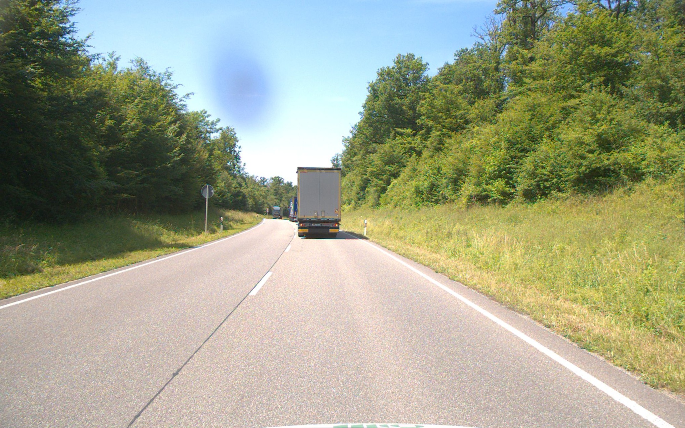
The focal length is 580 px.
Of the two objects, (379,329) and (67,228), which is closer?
(379,329)

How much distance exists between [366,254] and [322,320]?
12955 millimetres

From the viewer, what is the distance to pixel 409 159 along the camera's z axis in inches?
2664

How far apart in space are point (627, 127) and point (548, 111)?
6.41 m

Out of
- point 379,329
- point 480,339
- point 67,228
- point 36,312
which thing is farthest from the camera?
point 67,228

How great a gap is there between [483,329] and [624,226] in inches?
436

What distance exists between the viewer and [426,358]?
19.9ft

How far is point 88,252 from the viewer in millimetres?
19312

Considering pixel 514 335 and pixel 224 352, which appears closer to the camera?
pixel 224 352

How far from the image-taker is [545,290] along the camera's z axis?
41.3 feet

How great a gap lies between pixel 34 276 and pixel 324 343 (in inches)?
348

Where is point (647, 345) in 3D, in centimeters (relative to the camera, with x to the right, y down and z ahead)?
(356, 152, 685)

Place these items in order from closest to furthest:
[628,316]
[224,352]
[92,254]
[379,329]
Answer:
[224,352]
[379,329]
[628,316]
[92,254]

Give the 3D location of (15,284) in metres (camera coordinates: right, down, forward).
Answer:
(-6.97, 1.47, 12.07)

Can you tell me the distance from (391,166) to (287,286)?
213 feet

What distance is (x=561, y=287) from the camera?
480 inches

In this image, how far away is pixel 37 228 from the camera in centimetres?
2343

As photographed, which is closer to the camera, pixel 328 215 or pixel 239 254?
pixel 239 254

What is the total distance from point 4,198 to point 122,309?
1870 centimetres

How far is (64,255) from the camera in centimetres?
1771

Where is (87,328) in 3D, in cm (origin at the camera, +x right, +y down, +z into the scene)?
(-338, 146, 747)

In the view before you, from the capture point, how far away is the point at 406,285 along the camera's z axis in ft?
39.9

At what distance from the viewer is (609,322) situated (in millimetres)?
8368
